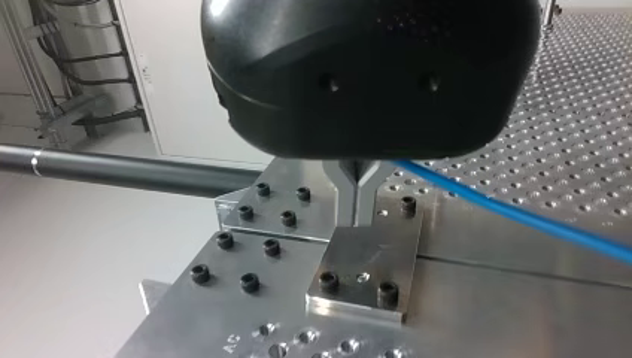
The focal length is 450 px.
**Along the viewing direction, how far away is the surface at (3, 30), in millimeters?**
1783 millimeters

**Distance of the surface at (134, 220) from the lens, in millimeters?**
1531 millimeters

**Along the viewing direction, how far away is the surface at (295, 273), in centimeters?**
24.8 centimeters

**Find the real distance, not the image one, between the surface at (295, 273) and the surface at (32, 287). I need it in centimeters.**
134.9 centimeters

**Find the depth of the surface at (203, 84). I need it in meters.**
1.613 meters

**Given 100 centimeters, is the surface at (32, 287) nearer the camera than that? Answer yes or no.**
No

